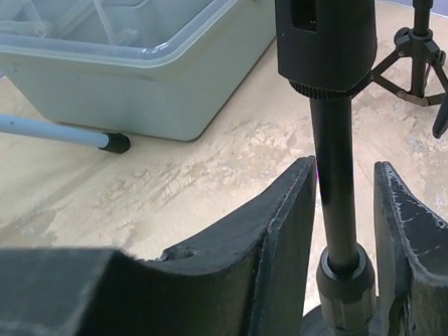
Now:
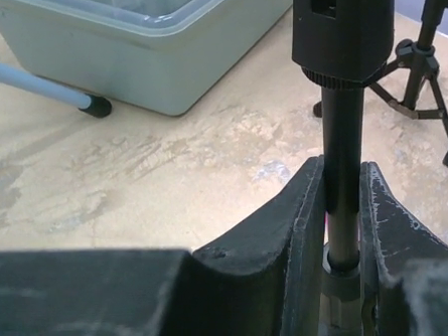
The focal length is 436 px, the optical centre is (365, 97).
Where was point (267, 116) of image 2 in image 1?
[279, 126]
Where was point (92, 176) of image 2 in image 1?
[119, 210]
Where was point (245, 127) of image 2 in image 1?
[259, 140]
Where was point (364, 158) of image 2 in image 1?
[379, 155]
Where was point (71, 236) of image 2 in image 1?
hidden
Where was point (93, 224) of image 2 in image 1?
hidden
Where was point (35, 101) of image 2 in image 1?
[59, 147]
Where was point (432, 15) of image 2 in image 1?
out of view
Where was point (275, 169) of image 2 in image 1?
hidden
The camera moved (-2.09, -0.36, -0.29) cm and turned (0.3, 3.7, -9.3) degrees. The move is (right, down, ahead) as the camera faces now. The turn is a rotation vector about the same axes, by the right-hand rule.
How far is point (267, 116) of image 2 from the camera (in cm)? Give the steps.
Same point in image 1: (279, 126)
Lens distortion: small
With the camera's turn undone = (279, 126) rotated by (-0.3, -3.7, 9.3) degrees = (246, 112)
Disparity in x = 246 - 267 = -21 px
Pixels from centre = 246 - 365 = -119 px
Depth = (focal length × move right - pixels from centre × move ahead) / disparity = (436 × (-2.09) - (-119) × (-0.29)) / (-21) = (-911.24 - 34.51) / (-21) = -945.75 / (-21) = 45.0 cm
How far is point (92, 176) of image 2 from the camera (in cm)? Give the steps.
Same point in image 1: (119, 210)
Lens distortion: small
With the camera's turn undone = (119, 210) rotated by (-0.3, -3.7, 9.3) degrees = (64, 172)
Disparity in x = 64 - 92 = -28 px
Pixels from centre = 64 - 365 = -301 px
Depth = (focal length × move right - pixels from centre × move ahead) / disparity = (436 × (-2.09) - (-301) × (-0.29)) / (-28) = (-911.24 - 87.29) / (-28) = -998.53 / (-28) = 35.7 cm
